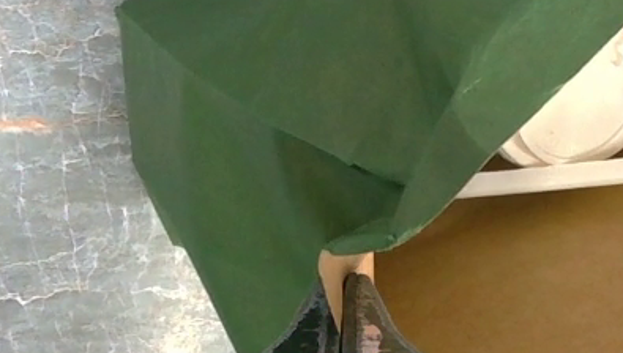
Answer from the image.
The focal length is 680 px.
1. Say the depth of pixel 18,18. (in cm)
30.3 cm
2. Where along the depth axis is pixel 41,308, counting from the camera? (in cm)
33.8 cm
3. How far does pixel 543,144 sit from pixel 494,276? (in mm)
61 mm
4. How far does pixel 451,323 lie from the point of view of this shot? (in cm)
23.1 cm
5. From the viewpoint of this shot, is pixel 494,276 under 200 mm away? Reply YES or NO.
NO
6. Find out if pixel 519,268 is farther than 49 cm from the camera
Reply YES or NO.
NO
